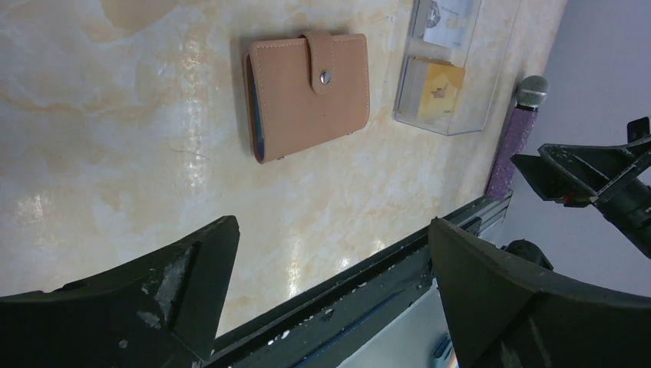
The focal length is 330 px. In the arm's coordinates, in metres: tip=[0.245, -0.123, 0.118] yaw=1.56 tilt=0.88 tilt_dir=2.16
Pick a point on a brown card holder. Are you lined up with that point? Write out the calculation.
Brown card holder: at (305, 73)
Going straight down, the gripper lands at: (215, 166)
Gap right in the picture ≈ 0.063 m
Gap up in the picture ≈ 0.056 m
Picture right, in the arm's axes = (cos(yaw), sin(yaw)) = (cos(1.56), sin(1.56)) = (0.011, 1.000)
Picture up, in the arm's axes = (-sin(yaw), cos(yaw)) = (-1.000, 0.011)
Move = gap right · picture right + gap up · picture up = 0.063 · (0.011, 1.000) + 0.056 · (-1.000, 0.011) = (-0.055, 0.064) m
Target = tip + move = (0.245, -0.123) + (-0.055, 0.064) = (0.190, -0.059) m
Distance to move = √((-0.055)² + 0.064²) = 0.084 m
Lined up (within 0.02 m)? 0.084 ≥ 0.02, so no
